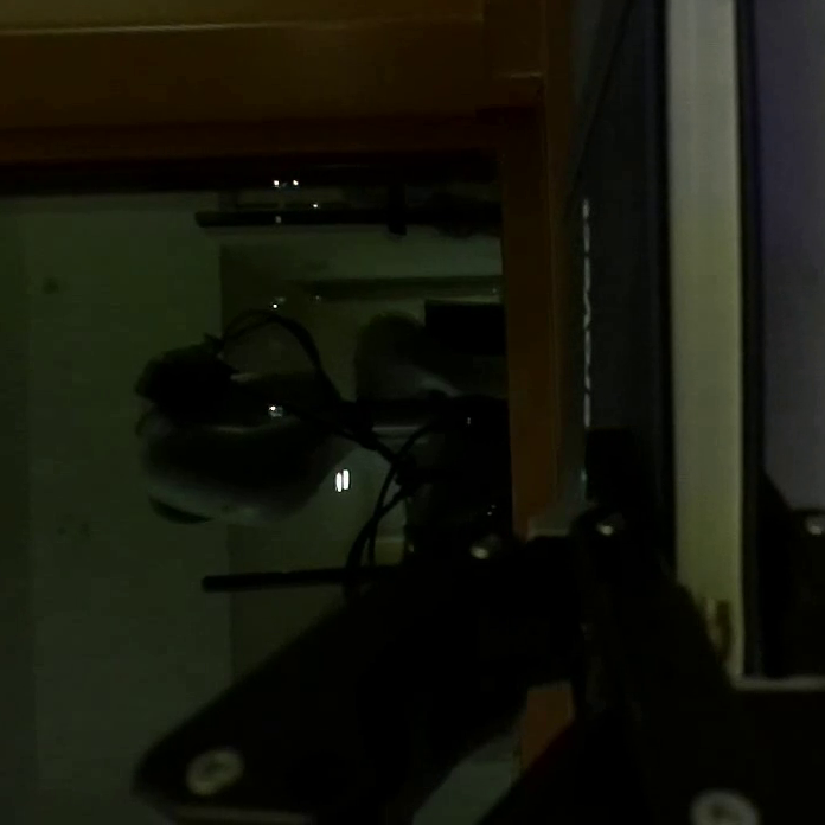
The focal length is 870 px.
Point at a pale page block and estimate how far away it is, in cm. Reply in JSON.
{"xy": [707, 267], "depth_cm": 12.5}
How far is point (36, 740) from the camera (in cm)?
373.7
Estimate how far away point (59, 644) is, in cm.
377.3
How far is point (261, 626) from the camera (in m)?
4.155
